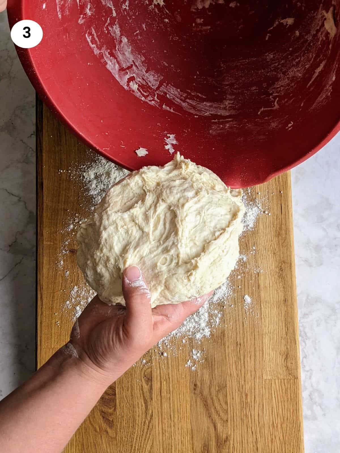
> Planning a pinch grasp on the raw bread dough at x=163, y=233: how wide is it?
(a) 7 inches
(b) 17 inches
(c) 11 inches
(a) 7 inches
